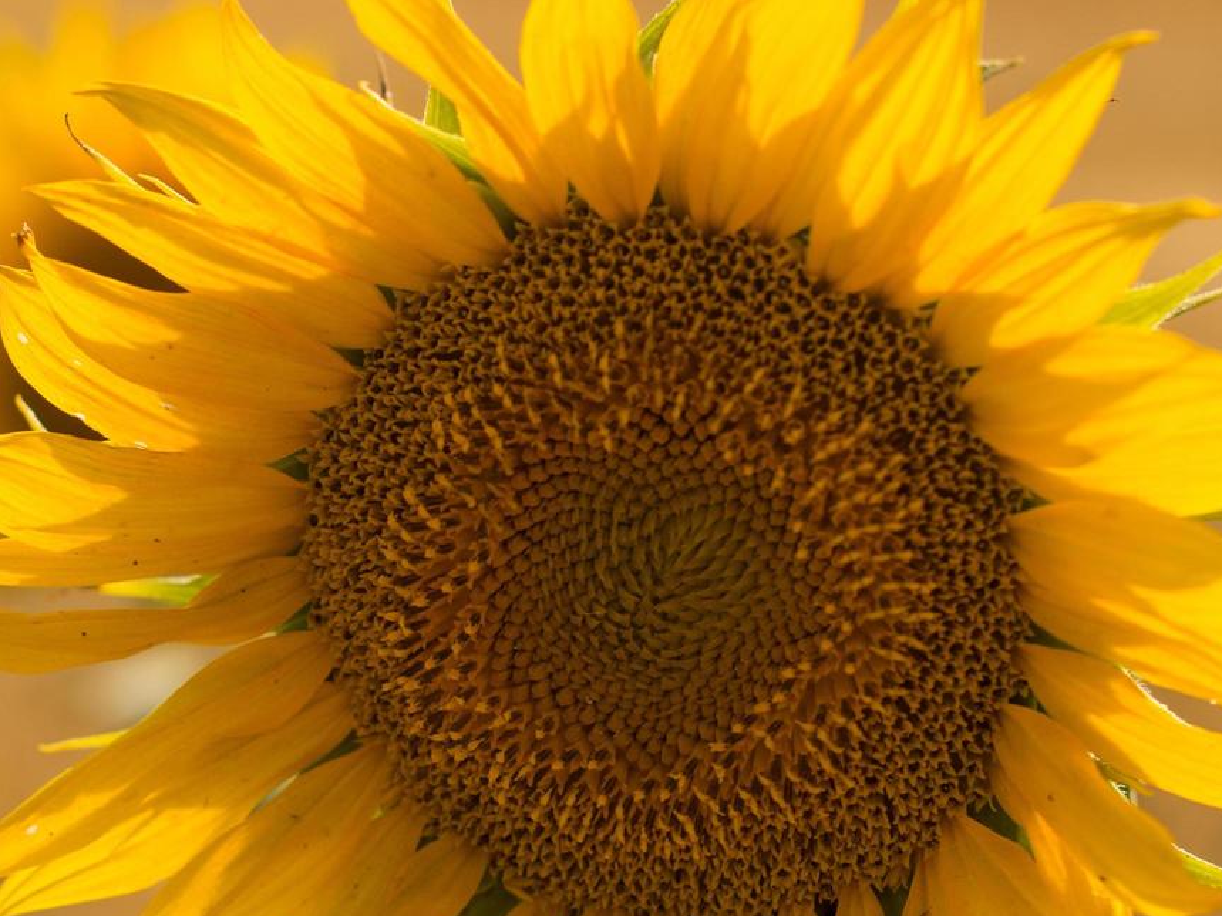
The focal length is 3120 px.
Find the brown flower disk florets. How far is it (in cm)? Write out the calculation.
Location: (670, 572)
Opposite edges: (394, 327), (946, 817)
Size in the image = √((946 - 394)² + (817 - 327)²) = 738 px
Real size ≈ 12.7 cm
Distance from the camera = focal length · real size / size in the image = 3120 · 12.7 / 738 = 53.7 cm
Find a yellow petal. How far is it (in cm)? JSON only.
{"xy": [246, 872], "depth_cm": 55.2}
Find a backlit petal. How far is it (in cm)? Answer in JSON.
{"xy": [1181, 741], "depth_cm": 48.9}
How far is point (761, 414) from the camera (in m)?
0.526
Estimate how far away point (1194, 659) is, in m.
0.488
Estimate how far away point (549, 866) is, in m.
0.552
